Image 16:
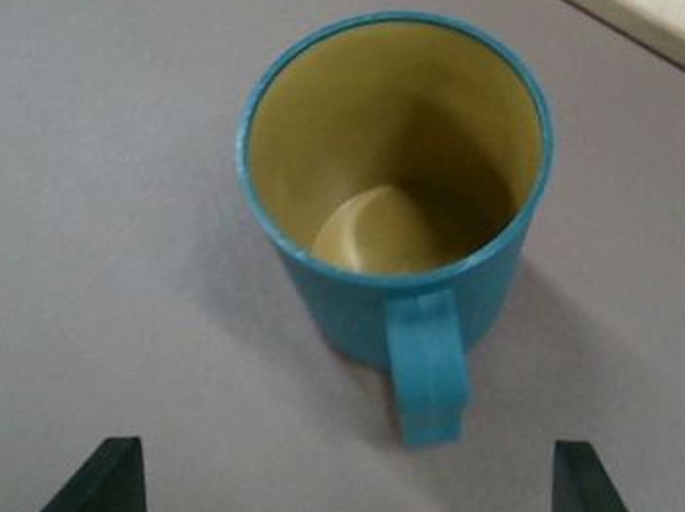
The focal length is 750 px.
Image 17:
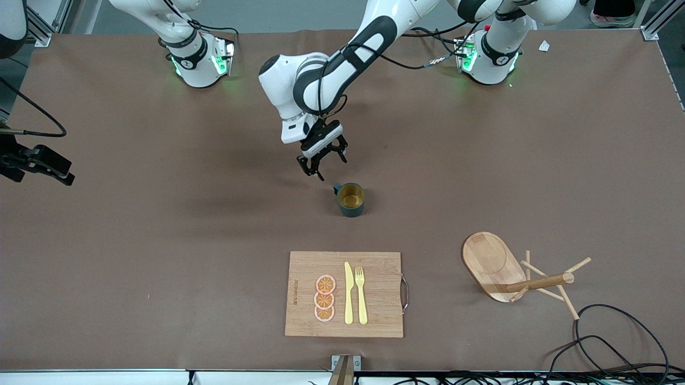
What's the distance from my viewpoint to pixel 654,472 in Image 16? 24.3 cm.
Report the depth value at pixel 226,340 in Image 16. 27.8 cm.
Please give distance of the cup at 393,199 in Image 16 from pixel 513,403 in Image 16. 8.8 cm.
